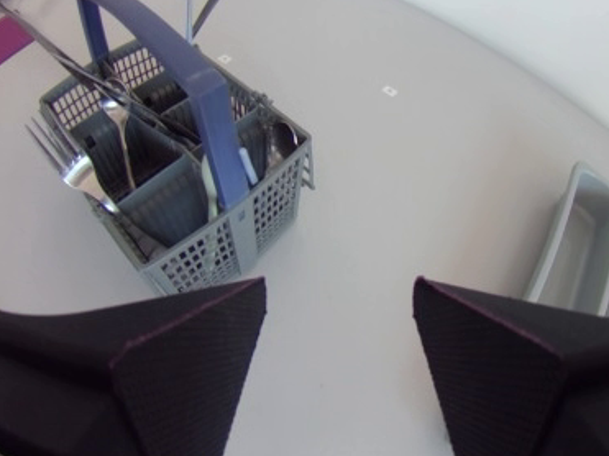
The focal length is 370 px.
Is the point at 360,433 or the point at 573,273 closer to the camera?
the point at 360,433

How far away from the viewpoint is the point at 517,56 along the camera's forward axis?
541 millimetres

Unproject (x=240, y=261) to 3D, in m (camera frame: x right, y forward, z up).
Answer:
(-0.052, 0.299, -0.028)

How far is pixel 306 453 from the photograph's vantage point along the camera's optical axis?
263 mm

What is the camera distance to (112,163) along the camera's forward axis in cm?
31.8

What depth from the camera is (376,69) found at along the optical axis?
1.609ft

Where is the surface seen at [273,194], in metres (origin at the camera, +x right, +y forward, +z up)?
(-0.022, 0.264, 0.024)

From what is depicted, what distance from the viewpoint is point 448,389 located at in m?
0.091

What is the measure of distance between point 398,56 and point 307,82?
0.161m

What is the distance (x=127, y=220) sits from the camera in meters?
0.244

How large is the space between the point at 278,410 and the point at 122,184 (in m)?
0.254

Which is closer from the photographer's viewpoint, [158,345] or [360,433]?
[158,345]

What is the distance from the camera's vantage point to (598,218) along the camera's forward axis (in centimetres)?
36.7

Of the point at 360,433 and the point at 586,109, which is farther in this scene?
the point at 586,109

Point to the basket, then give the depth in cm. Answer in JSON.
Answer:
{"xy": [187, 159], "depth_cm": 25.4}

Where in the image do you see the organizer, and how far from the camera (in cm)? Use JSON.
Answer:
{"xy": [606, 268], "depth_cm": 30.2}

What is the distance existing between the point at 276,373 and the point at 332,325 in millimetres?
64

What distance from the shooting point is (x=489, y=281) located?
1.129 feet

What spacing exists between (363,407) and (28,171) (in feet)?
1.483
